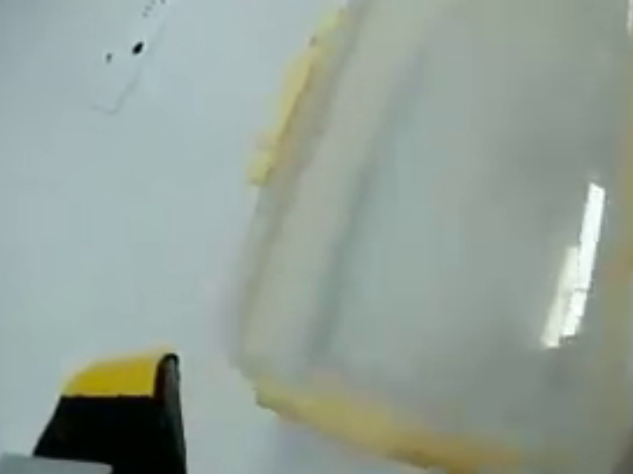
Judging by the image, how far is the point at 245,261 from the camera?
0.768 feet

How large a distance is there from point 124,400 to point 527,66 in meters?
0.201

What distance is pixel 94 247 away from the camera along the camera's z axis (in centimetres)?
29.1

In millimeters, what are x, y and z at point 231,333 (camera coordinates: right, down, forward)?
(-41, 46, 227)

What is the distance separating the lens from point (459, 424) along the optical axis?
17.0 centimetres

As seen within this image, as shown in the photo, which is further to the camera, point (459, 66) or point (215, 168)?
point (215, 168)

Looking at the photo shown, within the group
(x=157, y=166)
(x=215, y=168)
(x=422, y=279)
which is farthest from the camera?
(x=157, y=166)

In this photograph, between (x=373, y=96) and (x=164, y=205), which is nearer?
(x=373, y=96)

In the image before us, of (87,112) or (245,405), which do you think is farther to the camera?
(87,112)

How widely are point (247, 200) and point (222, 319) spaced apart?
0.195 ft

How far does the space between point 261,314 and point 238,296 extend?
1.6cm

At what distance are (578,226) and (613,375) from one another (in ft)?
0.196

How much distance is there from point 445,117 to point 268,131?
0.305ft

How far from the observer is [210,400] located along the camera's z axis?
223 millimetres

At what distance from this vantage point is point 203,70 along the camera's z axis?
291mm

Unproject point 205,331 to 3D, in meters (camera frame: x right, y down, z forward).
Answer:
(-0.055, 0.047, 0.234)

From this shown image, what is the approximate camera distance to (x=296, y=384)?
205mm

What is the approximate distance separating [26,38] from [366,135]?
48.1cm

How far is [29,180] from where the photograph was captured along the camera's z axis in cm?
35.9

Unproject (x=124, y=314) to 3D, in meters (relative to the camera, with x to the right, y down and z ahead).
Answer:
(-0.109, 0.047, 0.263)

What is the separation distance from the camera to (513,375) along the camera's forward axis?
6.54 inches

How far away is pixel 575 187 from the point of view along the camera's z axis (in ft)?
0.566

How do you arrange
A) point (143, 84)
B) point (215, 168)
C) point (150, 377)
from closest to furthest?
point (150, 377)
point (215, 168)
point (143, 84)
